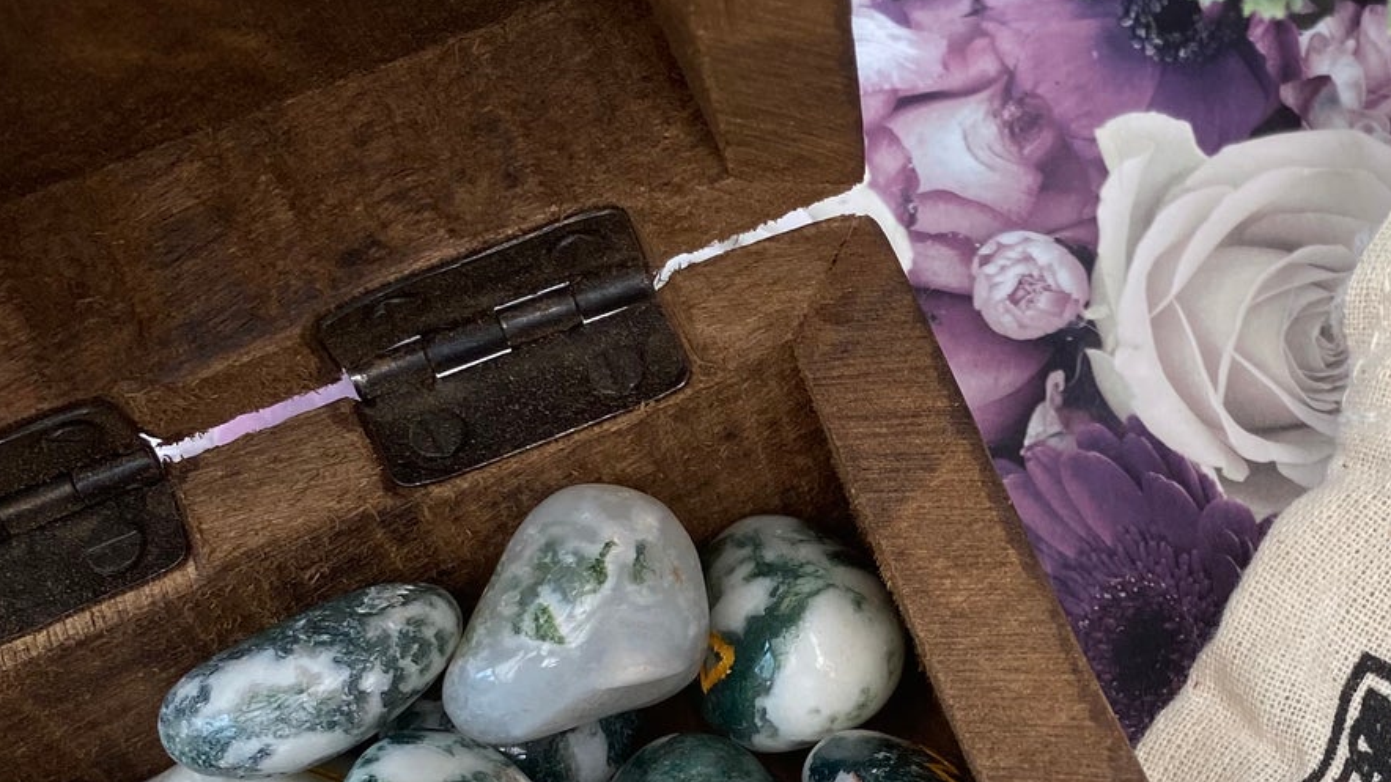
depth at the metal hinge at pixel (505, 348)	26.7 cm
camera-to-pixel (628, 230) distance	26.3 cm
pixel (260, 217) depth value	26.2 cm
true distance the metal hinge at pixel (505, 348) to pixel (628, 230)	1.4 cm
